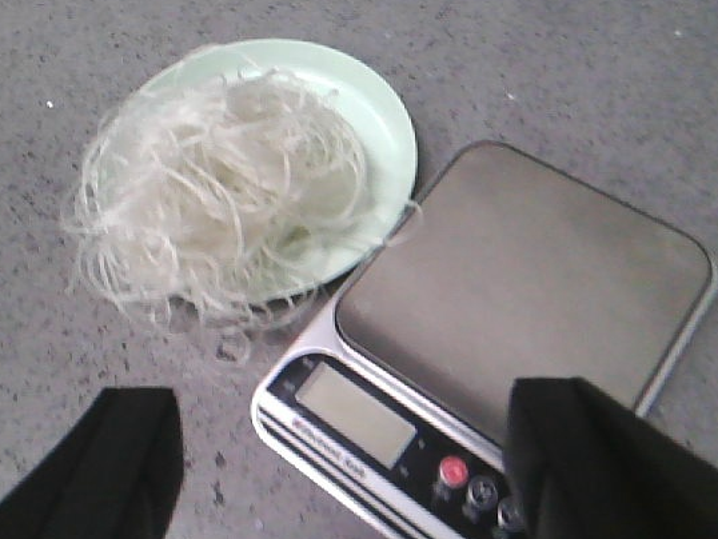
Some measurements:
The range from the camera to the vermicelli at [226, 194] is 0.318 m.
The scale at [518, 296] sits 0.323 m from the camera.
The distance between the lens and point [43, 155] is 0.410 m.
